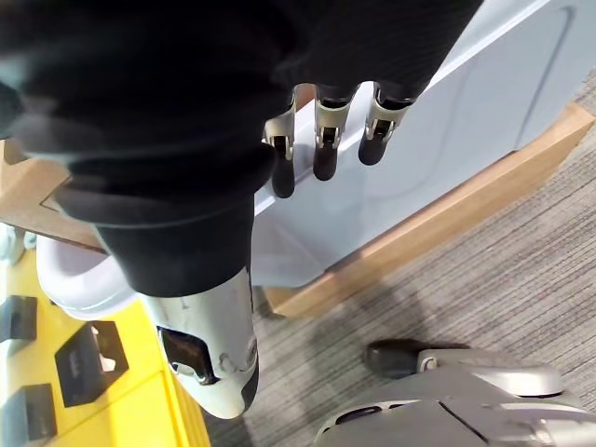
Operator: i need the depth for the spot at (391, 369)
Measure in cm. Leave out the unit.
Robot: 53.8
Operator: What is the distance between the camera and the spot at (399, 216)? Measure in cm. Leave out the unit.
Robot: 40.4
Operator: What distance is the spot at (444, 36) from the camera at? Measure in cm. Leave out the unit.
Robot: 6.4
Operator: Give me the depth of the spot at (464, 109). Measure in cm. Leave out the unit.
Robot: 21.9
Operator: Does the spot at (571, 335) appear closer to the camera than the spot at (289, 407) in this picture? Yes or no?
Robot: Yes.
